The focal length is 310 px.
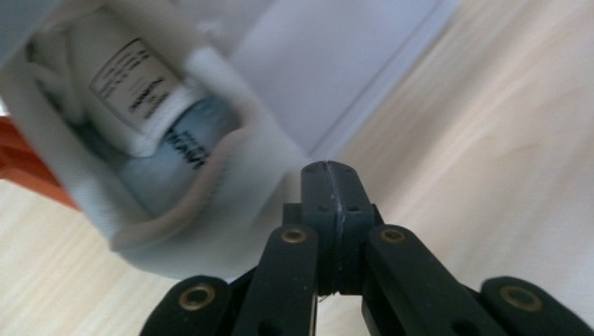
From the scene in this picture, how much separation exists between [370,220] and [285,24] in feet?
0.586

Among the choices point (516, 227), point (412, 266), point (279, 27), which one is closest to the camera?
point (412, 266)

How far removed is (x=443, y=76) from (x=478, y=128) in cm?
3.9

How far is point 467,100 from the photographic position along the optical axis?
0.600ft

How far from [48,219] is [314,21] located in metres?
0.242

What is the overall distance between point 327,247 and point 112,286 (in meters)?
0.192

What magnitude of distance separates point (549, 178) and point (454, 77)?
0.254ft

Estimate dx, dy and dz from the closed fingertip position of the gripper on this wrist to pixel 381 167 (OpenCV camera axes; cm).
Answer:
(4.2, -0.8, 7.1)

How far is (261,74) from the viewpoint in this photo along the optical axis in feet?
0.679

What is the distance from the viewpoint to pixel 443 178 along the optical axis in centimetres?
17.6

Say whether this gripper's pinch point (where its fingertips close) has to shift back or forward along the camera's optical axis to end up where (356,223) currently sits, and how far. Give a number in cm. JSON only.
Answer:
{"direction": "back", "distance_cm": 4.0}

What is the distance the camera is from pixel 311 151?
0.633 ft

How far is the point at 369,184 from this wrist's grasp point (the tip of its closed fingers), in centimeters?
7.8

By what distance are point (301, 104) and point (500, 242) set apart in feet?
0.456

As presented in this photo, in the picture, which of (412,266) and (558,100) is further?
(558,100)

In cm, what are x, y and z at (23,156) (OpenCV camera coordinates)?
(-12.5, -0.6, 13.8)

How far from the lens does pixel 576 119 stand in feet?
0.552

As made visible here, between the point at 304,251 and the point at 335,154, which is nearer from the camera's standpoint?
the point at 304,251

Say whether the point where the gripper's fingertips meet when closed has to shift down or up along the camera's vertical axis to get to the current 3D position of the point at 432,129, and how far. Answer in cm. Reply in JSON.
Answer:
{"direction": "up", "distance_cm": 3.1}

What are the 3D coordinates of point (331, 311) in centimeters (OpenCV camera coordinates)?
(1.9, 8.1, 17.2)

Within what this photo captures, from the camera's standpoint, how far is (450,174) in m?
0.175

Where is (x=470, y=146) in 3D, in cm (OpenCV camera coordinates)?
(10.1, -1.3, 17.7)

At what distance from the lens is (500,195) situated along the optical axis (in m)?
0.167

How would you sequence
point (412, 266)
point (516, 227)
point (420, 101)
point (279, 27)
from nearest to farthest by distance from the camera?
point (412, 266)
point (516, 227)
point (420, 101)
point (279, 27)

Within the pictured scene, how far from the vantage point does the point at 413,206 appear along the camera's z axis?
0.176 m

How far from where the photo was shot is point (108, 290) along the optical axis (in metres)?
0.203

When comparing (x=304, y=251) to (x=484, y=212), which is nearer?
(x=304, y=251)
